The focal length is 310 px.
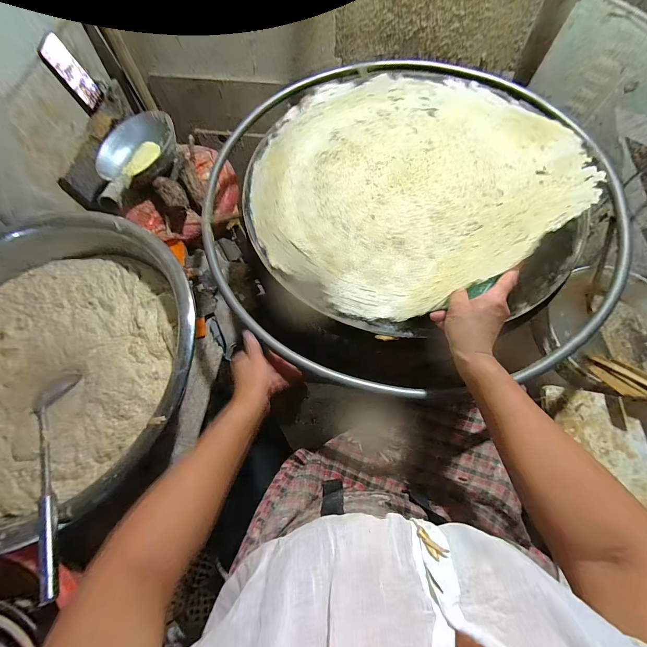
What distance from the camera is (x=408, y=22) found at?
783 millimetres

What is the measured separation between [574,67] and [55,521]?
1.37 metres

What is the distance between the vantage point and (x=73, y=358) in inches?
23.81

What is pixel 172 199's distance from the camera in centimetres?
72.5

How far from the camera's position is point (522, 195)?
539 millimetres

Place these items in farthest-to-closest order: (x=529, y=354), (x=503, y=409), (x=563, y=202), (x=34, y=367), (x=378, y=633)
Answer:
(x=529, y=354), (x=34, y=367), (x=563, y=202), (x=503, y=409), (x=378, y=633)

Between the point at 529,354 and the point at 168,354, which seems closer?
the point at 168,354

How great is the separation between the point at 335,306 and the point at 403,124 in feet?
1.46

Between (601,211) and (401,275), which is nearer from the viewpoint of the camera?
(401,275)

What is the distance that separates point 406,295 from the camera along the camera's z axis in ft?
1.64

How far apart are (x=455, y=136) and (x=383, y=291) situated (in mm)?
391

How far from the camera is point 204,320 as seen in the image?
28.41 inches

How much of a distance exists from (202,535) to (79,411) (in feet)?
1.29

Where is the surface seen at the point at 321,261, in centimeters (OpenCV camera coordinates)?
(-0.4, -10.8, 53.6)

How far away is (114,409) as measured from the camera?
548mm

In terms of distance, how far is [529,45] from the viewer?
2.578 feet

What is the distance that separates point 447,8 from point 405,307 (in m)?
0.81

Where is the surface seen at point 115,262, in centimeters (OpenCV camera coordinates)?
(-46.8, -13.8, 68.8)

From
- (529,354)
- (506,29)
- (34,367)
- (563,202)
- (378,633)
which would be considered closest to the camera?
(378,633)

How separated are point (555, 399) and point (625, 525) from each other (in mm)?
410

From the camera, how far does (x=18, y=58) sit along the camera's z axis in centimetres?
71.1

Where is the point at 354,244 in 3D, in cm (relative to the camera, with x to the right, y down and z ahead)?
(5.5, -14.1, 54.7)
